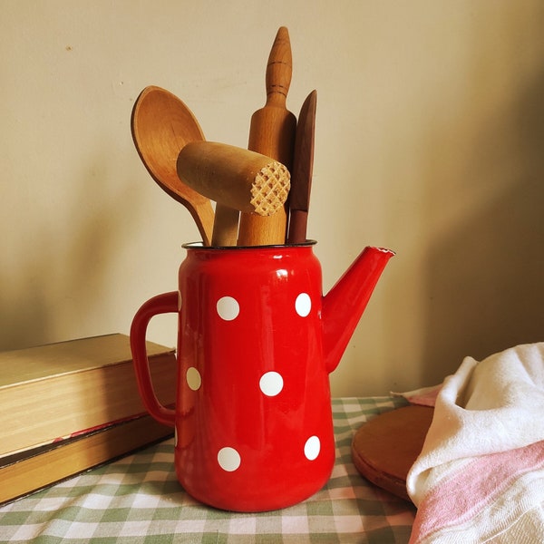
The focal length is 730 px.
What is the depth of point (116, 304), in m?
0.805
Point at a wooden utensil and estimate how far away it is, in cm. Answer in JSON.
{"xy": [272, 139], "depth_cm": 58.0}
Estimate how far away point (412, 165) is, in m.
0.786
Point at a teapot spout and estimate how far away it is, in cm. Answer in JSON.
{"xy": [350, 302], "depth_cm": 61.1}
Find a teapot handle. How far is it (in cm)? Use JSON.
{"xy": [141, 353], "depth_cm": 61.8}
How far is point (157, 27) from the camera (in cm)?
76.6
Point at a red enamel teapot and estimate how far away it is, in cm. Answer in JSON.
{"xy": [256, 370], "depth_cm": 55.9}
